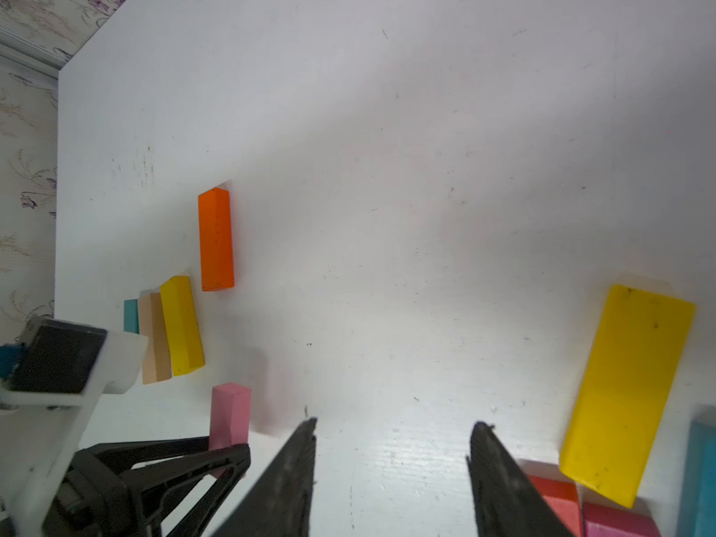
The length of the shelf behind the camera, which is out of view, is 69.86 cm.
How much distance separates the camera from the orange block located at (217, 240)? Approximately 286 mm
How far does the spot at (194, 471) lie from the point of view of this shot? Approximately 210 mm
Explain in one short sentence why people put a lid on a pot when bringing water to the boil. A lid traps heat and steam, so the water boils faster.
Estimate the real-world distance between the spot at (291, 382) and the spot at (146, 132). Approximately 346 mm
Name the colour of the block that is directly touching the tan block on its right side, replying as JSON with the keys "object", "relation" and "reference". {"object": "yellow block", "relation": "next to", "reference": "tan block"}
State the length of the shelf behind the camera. 69.86 cm
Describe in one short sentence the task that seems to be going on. Robot grippers seem to be picking up and arranging coloured blocks on a white table.
Determine the distance from the spot at (382, 153) to the orange block located at (217, 240). Approximately 170 mm
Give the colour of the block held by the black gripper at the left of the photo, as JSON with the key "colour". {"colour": "pink"}
